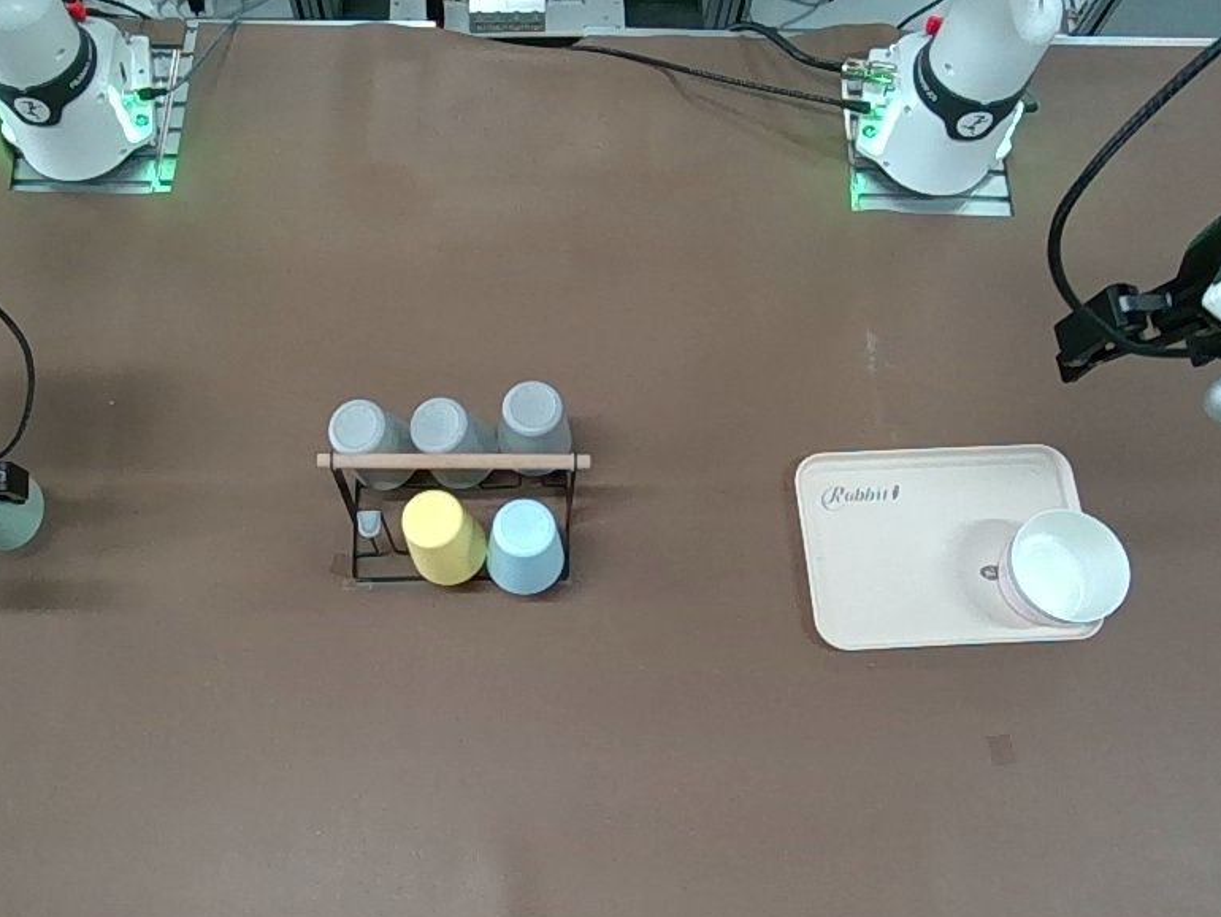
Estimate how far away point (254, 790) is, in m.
1.03
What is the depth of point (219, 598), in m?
1.10
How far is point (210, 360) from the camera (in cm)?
119.2
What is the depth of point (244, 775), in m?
1.04
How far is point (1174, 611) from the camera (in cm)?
109.6
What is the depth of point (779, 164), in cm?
128.0
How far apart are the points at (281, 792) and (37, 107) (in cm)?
81.1
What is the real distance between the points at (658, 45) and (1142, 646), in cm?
92.0
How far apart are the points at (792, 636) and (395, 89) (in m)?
0.83
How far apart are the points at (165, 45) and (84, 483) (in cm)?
61.4
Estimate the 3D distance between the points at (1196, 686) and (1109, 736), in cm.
11.3
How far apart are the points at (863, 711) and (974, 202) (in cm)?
65.9
